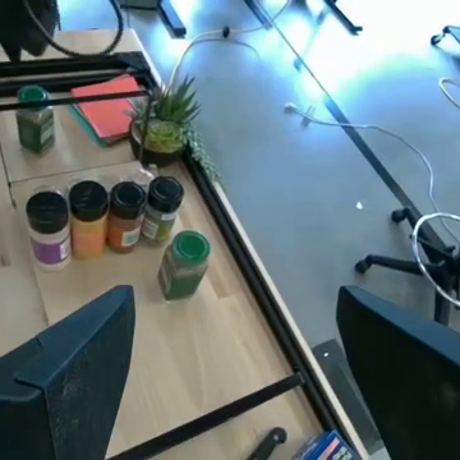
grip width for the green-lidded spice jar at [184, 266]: 5 centimetres
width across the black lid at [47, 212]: 4 centimetres
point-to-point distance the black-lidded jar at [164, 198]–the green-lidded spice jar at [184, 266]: 9 centimetres
